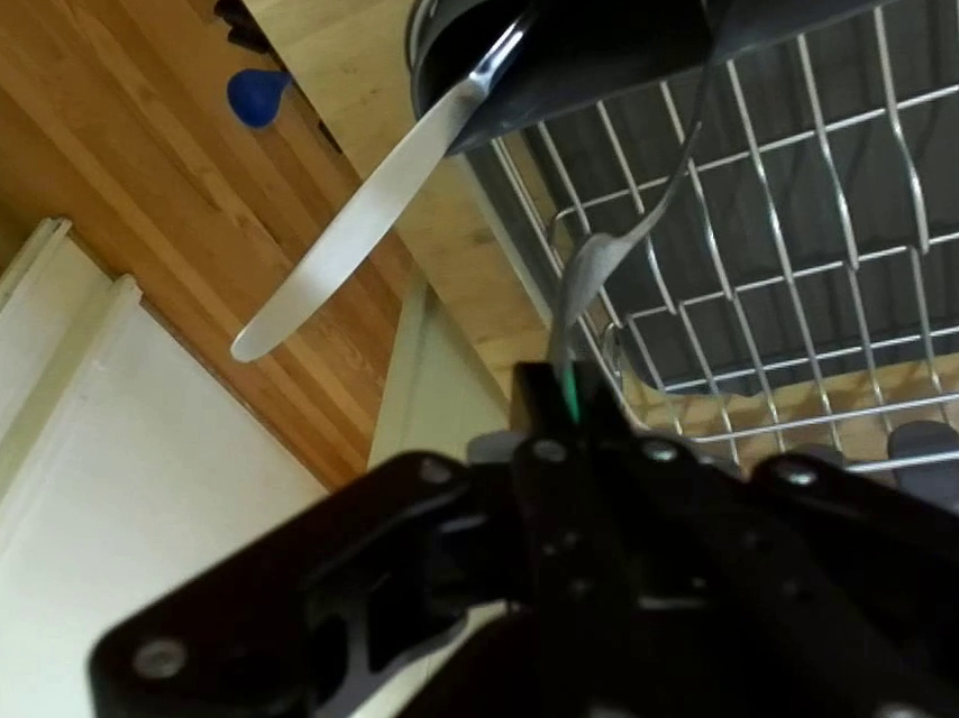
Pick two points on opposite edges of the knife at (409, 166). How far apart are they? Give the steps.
True size ≈ 16.6 cm
Opposite edges: (246, 361), (531, 23)
Size in pixels = √((531 − 246)² + (361 − 23)²) = 442 px
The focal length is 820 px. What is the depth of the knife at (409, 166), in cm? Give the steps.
Depth = focal length × true size ÷ size in pixels = 820 × 16.6 ÷ 442 = 30.8 cm
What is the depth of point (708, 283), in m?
0.471
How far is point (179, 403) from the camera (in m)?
1.950
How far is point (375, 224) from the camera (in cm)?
30.4
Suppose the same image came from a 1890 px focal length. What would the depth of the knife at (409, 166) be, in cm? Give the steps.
Depth = focal length × true size ÷ size in pixels = 1890 × 16.6 ÷ 442 = 71.0 cm
